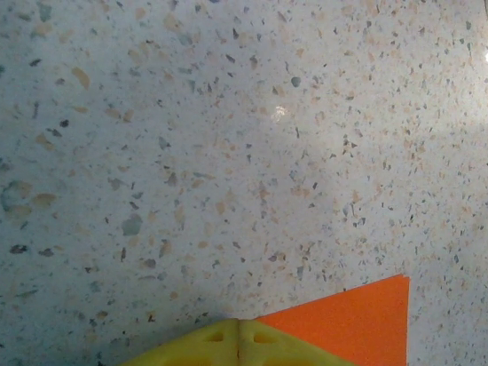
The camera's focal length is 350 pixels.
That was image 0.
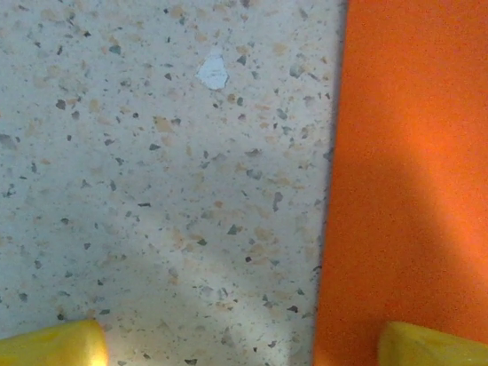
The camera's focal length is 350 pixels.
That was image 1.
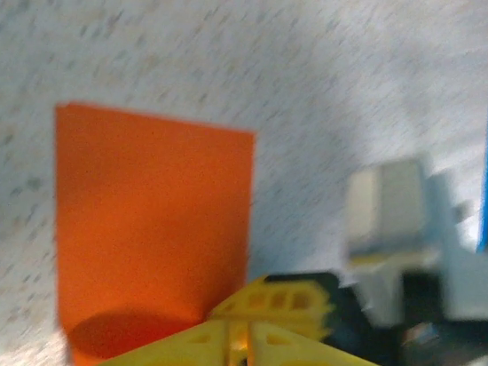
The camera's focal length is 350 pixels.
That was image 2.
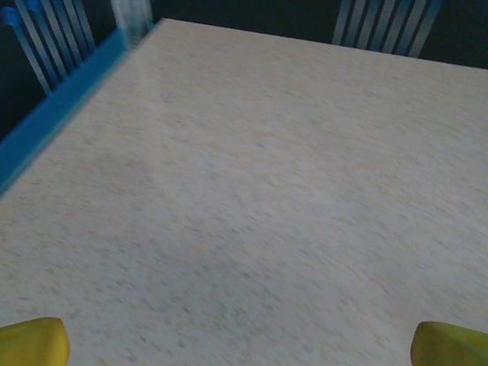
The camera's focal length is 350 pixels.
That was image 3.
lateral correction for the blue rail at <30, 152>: left
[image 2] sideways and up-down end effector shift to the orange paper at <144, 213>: 4 cm left, 0 cm up
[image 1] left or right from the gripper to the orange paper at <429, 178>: right
